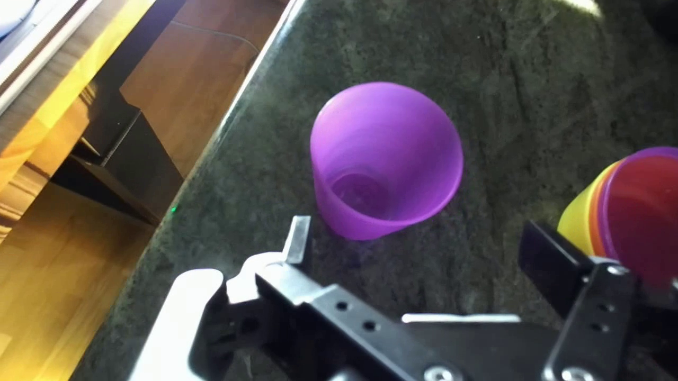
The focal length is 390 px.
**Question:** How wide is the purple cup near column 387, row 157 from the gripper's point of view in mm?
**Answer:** Best guess: 75 mm.

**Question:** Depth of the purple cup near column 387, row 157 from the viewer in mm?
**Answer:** Estimated at 253 mm.

